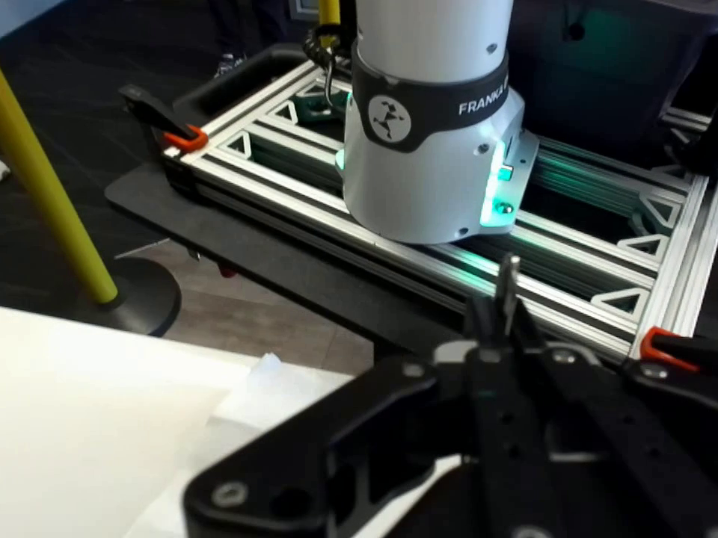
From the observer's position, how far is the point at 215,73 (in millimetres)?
2523

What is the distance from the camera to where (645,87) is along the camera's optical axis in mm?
499

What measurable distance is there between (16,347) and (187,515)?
1.257 feet

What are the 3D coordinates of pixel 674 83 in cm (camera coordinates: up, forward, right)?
(17.2, 49.2, 29.1)

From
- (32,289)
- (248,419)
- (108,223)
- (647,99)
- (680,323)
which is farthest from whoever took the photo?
(108,223)

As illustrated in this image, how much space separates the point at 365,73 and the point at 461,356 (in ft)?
1.012

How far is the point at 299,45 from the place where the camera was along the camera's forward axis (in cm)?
73.0

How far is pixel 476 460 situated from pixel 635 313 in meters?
0.382

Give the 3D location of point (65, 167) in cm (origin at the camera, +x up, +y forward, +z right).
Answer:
(36.6, 204.1, -104.8)

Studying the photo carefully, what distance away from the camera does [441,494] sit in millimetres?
87

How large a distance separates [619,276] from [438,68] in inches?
8.91

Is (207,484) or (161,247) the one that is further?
(161,247)

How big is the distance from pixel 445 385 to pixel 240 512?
0.184 ft

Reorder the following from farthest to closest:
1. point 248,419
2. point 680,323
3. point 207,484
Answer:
point 680,323 → point 248,419 → point 207,484

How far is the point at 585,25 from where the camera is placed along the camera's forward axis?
48.1 cm

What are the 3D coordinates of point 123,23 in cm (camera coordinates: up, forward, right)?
(126.0, 290.3, -120.0)

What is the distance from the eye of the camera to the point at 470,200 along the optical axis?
1.472ft

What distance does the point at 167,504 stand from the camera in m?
0.316

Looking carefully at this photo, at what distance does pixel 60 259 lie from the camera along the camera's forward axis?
67.63 inches

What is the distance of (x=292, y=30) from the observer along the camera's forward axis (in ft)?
9.167

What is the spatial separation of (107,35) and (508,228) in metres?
2.926

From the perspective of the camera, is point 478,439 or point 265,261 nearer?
point 478,439

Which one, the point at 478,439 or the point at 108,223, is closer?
the point at 478,439
